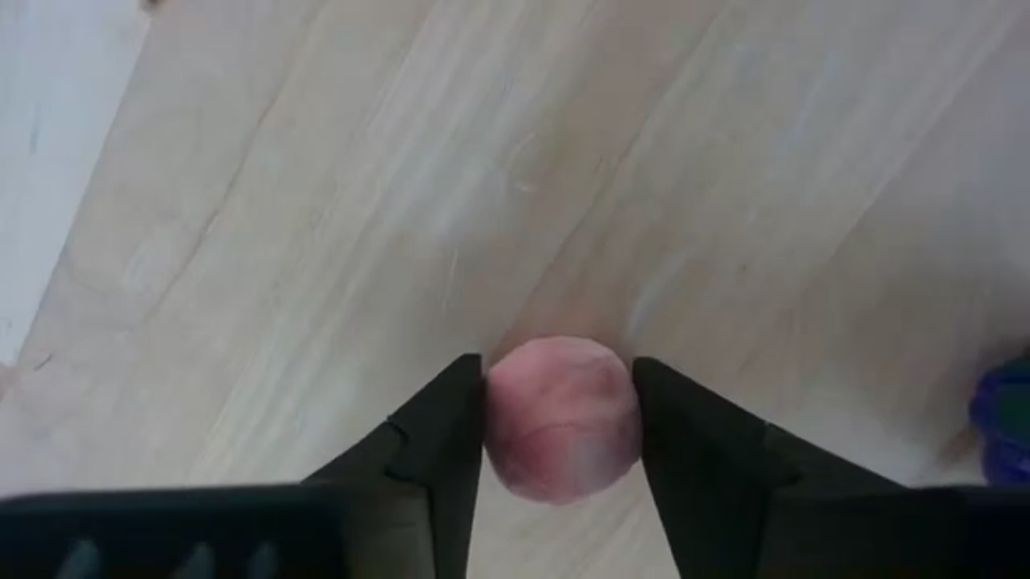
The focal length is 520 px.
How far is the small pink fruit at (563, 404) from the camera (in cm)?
9.6
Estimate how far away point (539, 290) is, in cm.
10.9
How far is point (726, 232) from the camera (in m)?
0.10
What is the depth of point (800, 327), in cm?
10.7
